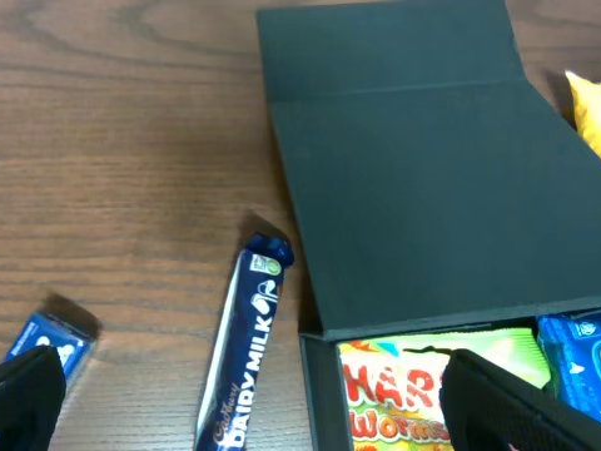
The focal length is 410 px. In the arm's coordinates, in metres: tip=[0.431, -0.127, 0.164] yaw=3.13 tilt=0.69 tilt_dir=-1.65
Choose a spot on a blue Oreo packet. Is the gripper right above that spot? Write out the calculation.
Blue Oreo packet: at (590, 383)
Going straight down, the gripper lands at: (231, 340)
Offset right in the picture ≈ 0.203 m
Offset up in the picture ≈ -0.022 m
Picture right, in the arm's axes = (cos(yaw), sin(yaw)) = (cos(3.13), sin(3.13)) = (-1.000, 0.012)
Picture up, in the arm's axes = (-sin(yaw), cos(yaw)) = (-0.012, -1.000)
Move = offset right × picture right + offset up × picture up = 0.203 × (-1.000, 0.012) + (-0.022) × (-0.012, -1.000) = (-0.203, 0.024) m
Target = tip + move = (0.431, -0.127) + (-0.203, 0.024) = (0.228, -0.103) m
Length of the move = √((-0.203)² + 0.024²) = 0.204 m
Lined up (within 0.02 m)? 0.204 ≥ 0.02, so no
